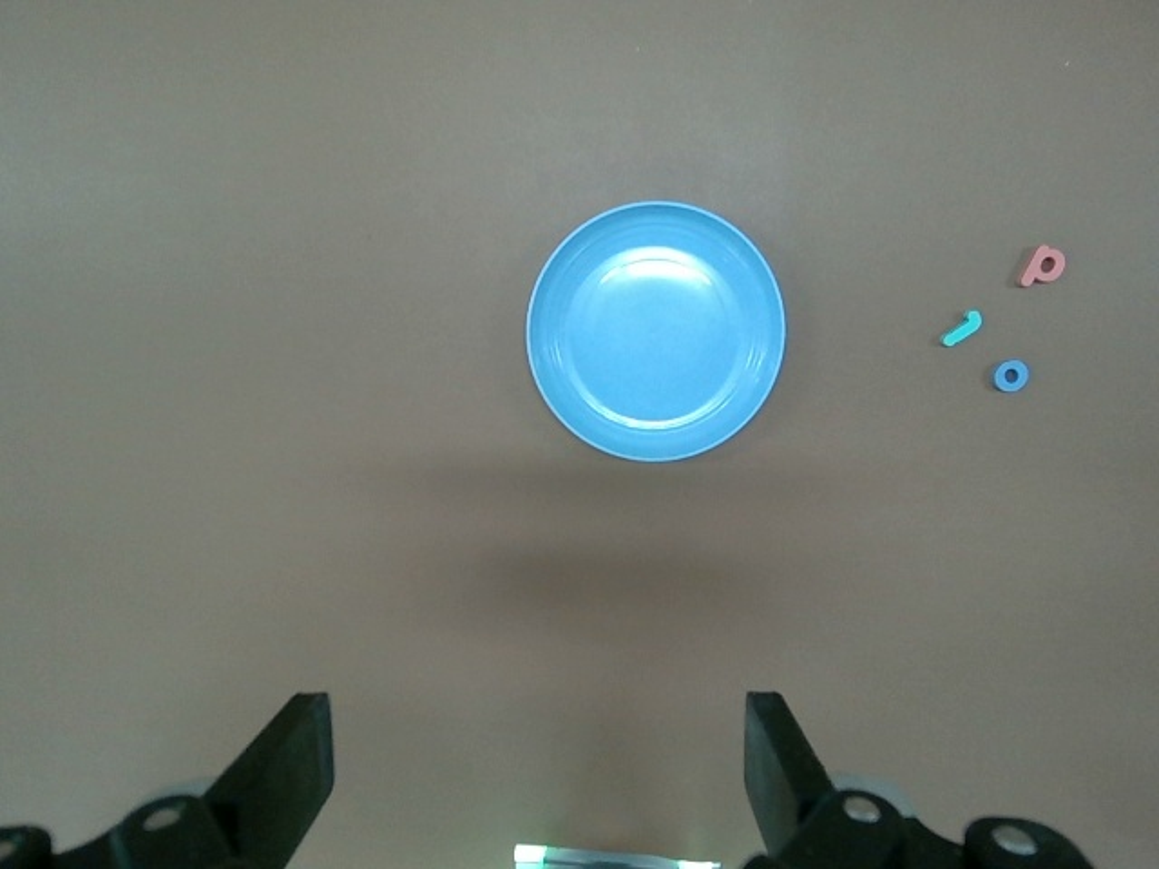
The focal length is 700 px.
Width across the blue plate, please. 19.9cm
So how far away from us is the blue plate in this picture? 55.6cm
